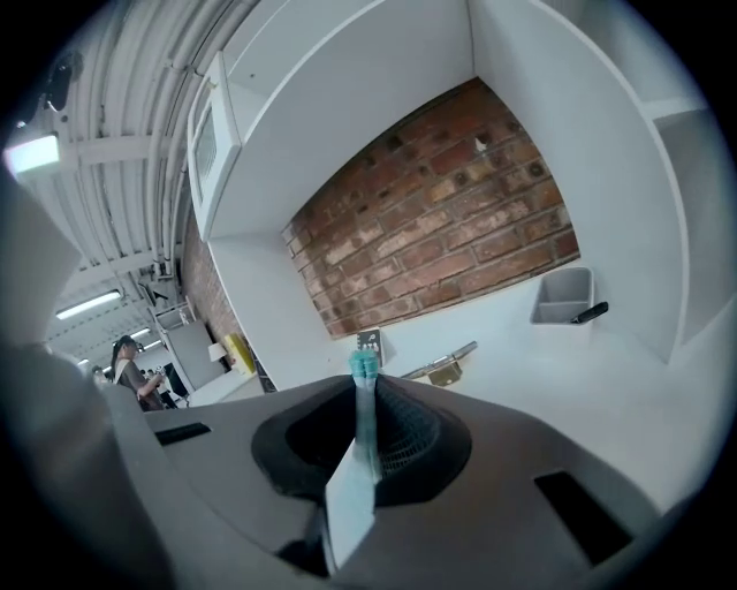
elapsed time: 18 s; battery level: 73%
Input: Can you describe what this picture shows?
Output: A fisheye view from a gripper shows a white desk with shelving around a brick-patterned back panel, a few small items on the desktop, and a person in the background of a large room.
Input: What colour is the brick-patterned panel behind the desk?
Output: It is mostly reddish brown.
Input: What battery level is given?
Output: 73%
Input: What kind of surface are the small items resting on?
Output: A white desktop
Input: does the point located at (446, 375) exceed 20 inches in distance from the camera
Format: JSON
Output: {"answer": false}
